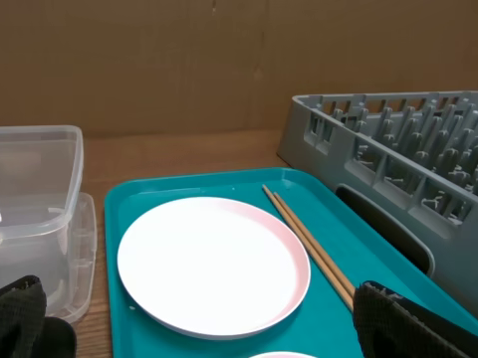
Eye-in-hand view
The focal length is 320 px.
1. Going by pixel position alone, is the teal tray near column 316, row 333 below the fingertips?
Yes.
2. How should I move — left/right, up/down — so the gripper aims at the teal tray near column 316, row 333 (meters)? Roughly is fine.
About 0.10 metres right and 0.16 metres down.
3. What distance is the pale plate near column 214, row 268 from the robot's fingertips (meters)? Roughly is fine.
Something like 0.24 metres.
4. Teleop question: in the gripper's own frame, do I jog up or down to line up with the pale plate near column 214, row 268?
It's down.
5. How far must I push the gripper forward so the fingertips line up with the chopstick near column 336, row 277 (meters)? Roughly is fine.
Around 0.18 metres forward.
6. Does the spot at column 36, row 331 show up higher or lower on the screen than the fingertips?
In the image, the spot at column 36, row 331 appears lower than the fingertips.
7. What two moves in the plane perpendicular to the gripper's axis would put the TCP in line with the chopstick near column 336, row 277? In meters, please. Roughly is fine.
The gripper should go 0.14 metres right and 0.16 metres down.
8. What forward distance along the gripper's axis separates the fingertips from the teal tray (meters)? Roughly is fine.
Approximately 0.12 metres.
